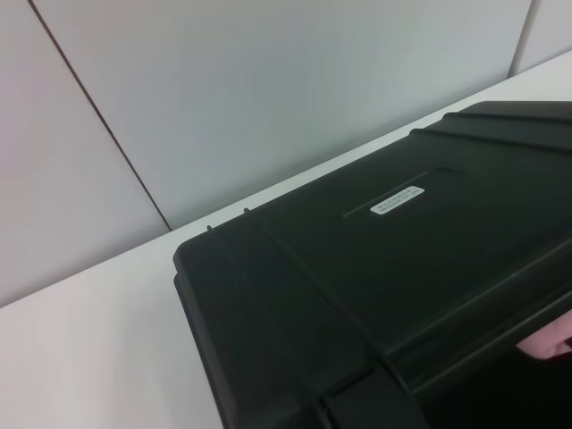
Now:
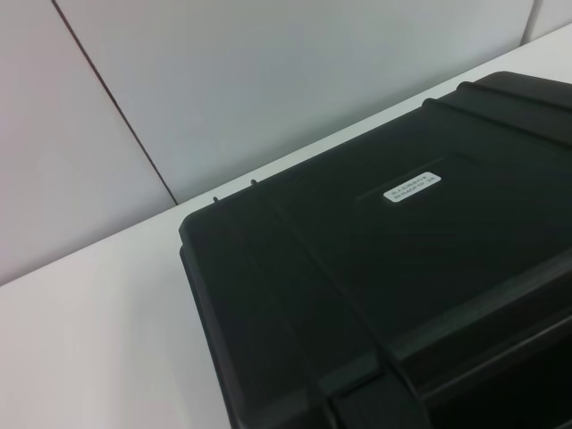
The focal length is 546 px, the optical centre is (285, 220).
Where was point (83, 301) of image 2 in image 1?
[76, 326]
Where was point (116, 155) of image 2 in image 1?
[111, 183]
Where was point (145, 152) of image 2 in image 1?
[139, 180]
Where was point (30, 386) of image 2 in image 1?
[22, 411]
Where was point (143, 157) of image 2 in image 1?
[138, 185]
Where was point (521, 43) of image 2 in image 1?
[508, 76]
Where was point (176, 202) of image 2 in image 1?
[170, 228]
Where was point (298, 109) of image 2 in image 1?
[290, 139]
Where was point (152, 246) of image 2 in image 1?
[145, 272]
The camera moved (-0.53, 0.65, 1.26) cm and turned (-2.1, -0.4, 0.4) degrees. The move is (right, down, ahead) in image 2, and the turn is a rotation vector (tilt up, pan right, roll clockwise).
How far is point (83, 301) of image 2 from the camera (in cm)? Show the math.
Match in image 1: (76, 326)
Lens distortion: small
With the camera's turn undone = (76, 326) rotated by (2.1, 0.4, -0.4) degrees = (82, 307)
Shift in y = 307 - 301 = 6 px, too small to triangulate
Depth by eye ≈ 48.5 cm
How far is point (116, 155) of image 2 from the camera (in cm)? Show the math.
Match in image 1: (111, 183)
Lens distortion: small
With the camera's turn undone = (111, 183) rotated by (2.1, 0.4, -0.4) degrees = (114, 164)
Shift in y = 164 - 155 = 9 px, too small to triangulate
Depth by eye ≈ 49.5 cm
